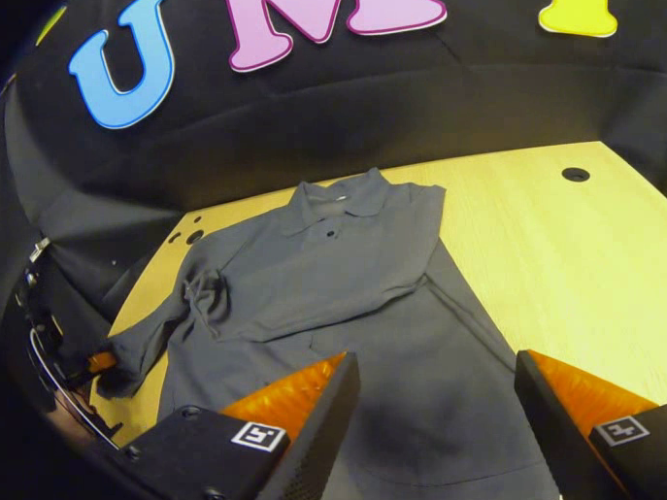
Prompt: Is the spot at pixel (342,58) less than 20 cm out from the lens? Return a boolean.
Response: false

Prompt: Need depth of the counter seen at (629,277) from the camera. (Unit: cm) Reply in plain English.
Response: 24.7 cm.

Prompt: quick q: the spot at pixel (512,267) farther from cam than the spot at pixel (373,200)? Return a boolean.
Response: false

